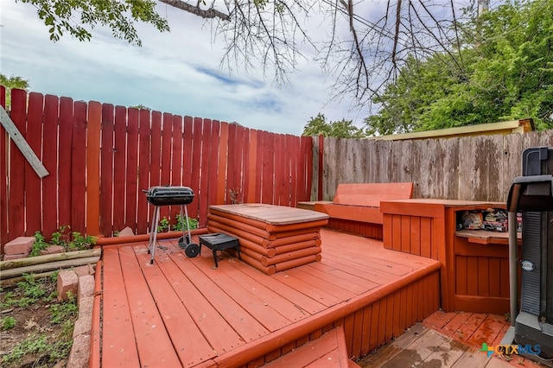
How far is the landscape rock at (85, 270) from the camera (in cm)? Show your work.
Edges: (75, 272), (94, 269)
Physical size ≈ 19.5 cm
Size in pixels = √((94 − 75)² + (272 − 269)²) = 19 px
Focal length ≈ 240 px
Depth = focal length × physical size ÷ size in pixels = 240 × 19.5 ÷ 19 = 246.3 cm
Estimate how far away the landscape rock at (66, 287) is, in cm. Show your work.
Edges: (65, 269), (65, 299)
Physical size ≈ 25.6 cm
Size in pixels = 299 − 269 = 30 px
Depth = focal length × physical size ÷ size in pixels = 240 × 25.6 ÷ 30 = 204.8 cm
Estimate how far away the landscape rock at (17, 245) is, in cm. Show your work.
Edges: (4, 246), (33, 244)
Physical size ≈ 31.2 cm
Size in pixels = √((33 − 4)² + (246 − 244)²) = 29 px
Depth = focal length × physical size ÷ size in pixels = 240 × 31.2 ÷ 29 = 258.2 cm
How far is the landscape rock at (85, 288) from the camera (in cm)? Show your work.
Edges: (86, 275), (85, 297)
Physical size ≈ 18.6 cm
Size in pixels = √((86 − 85)² + (297 − 275)²) = 22 px
Depth = focal length × physical size ÷ size in pixels = 240 × 18.6 ÷ 22 = 202.9 cm
